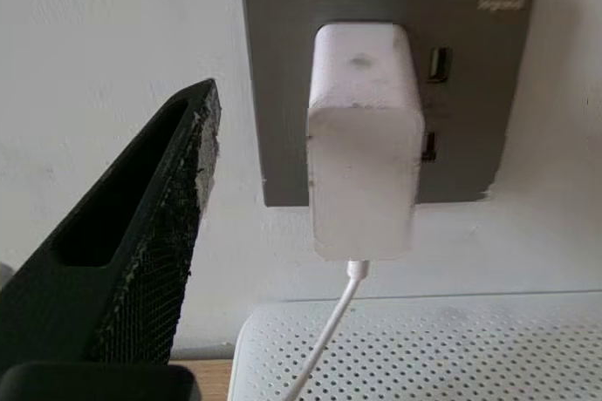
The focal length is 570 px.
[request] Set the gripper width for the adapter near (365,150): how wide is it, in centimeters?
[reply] Around 2.8 cm, I'd say.
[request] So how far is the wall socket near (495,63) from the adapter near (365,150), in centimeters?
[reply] It comes to 6.2 cm.
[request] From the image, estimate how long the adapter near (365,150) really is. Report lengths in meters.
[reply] That's around 0.067 m.
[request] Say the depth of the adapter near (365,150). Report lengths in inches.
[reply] About 5.5 in.
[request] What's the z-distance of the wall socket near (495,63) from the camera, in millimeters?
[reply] Close to 179 mm.
